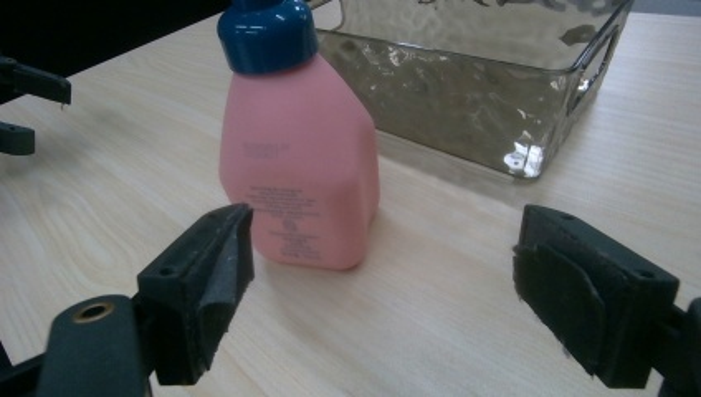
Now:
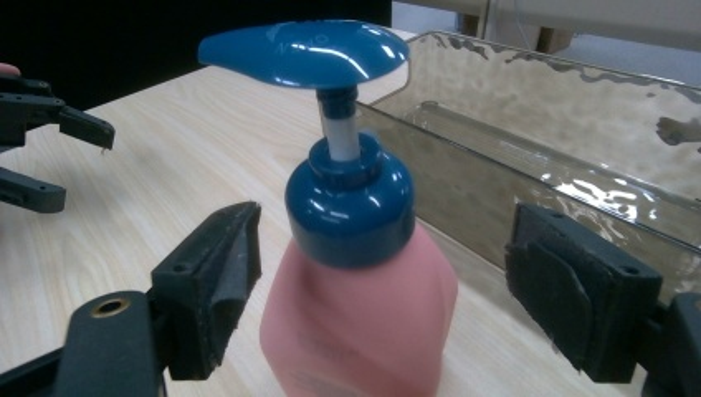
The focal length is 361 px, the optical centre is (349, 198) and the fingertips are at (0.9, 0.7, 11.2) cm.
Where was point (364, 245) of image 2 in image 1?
[278, 50]
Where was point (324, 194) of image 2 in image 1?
[246, 16]
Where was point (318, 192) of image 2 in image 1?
[242, 16]
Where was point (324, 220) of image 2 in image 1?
[248, 34]
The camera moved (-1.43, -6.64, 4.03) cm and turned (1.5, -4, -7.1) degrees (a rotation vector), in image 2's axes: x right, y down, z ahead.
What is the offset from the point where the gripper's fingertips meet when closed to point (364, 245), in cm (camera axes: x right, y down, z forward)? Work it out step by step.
Same point in image 1: (278, 50)
Lens distortion: small
Corrected for the turn = (278, 50) rotated by (-1.5, 4, 7.1) degrees = (322, 56)
Disparity in y = 56 - 245 = -189 px
Pixels from centre = 56 - 198 = -142 px
Depth = (focal length * move down - pixels from centre * move ahead) / disparity = (361 * (-6.64) - (-142) * 4.03) / (-189) = (-2397.04 - (-572.26)) / (-189) = -1824.78 / (-189) = 9.7 cm
Right of the camera = (x - centre x) * depth / focal length = (364 - 349) * 9.7 / 361 = 0.4 cm
Down from the camera = (y - centre y) * depth / focal length = (245 - 198) * 9.7 / 361 = 1.3 cm
Offset = (right, down, depth) - fingertips = (0.4, 1.3, 9.7) - (0.9, 0.7, 11.2) = (-0.5, 0.6, -1.5) cm
Between the fingers? yes
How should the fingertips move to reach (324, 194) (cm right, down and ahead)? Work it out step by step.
Same point in image 1: (246, 16)
Lens distortion: small
Corrected for the turn = (246, 16) rotated by (-1.5, 4, 7.1) degrees = (296, 21)
Disparity in y = 21 - 194 = -173 px
Pixels from centre = 21 - 198 = -177 px
Depth = (focal length * move down - pixels from centre * move ahead) / disparity = (361 * (-6.64) - (-177) * 4.03) / (-173) = (-2397.04 - (-713.31)) / (-173) = -1683.73 / (-173) = 9.7 cm
Right of the camera = (x - centre x) * depth / focal length = (324 - 349) * 9.7 / 361 = -0.7 cm
Down from the camera = (y - centre y) * depth / focal length = (194 - 198) * 9.7 / 361 = -0.1 cm
Offset = (right, down, depth) - fingertips = (-0.7, -0.1, 9.7) - (0.9, 0.7, 11.2) = (-1.6, -0.8, -1.5) cm
Between the fingers? maybe
